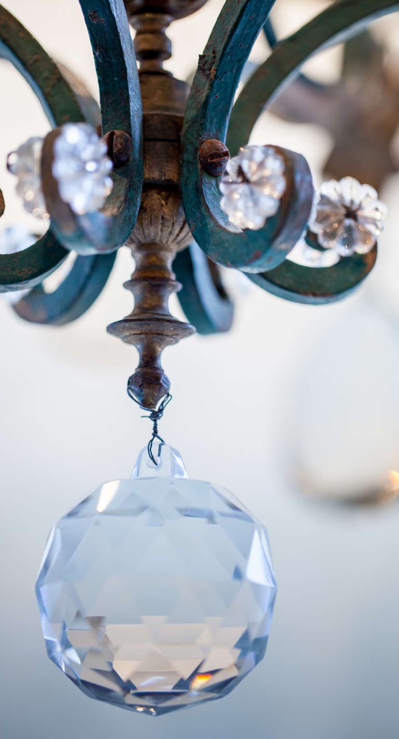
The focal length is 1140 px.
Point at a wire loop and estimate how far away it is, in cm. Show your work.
Pixel: (154, 420)
Edges: (128, 386), (156, 466)
Size in the image = sqrt((156 - 128)**2 + (466 - 386)**2) = 85 px
Real size ~ 2.0 cm
Depth = focal length * real size / size in the image = 1140 * 2.0 / 85 = 26.8 cm
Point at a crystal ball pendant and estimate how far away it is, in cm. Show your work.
Pixel: (156, 590)
Edges: (134, 710), (180, 457)
Size in the image = sqrt((180 - 134)**2 + (710 - 457)**2) = 257 px
Real size ~ 5.2 cm
Depth = focal length * real size / size in the image = 1140 * 5.2 / 257 = 23.1 cm
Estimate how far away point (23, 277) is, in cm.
25.8
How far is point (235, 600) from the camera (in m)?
0.229
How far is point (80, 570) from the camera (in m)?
0.230
